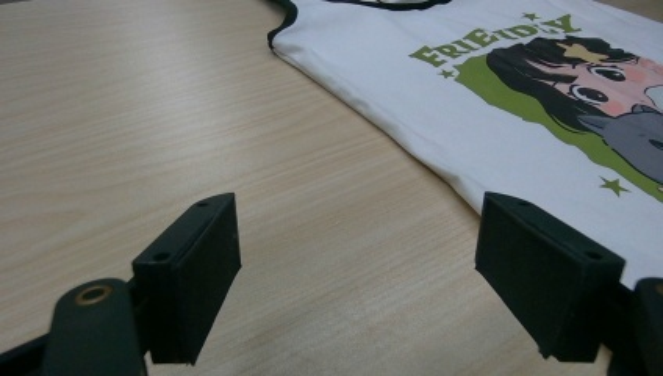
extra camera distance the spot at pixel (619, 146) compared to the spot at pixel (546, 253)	12 cm
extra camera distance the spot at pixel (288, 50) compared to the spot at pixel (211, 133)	7 cm
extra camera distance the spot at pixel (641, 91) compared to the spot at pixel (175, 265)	17 cm
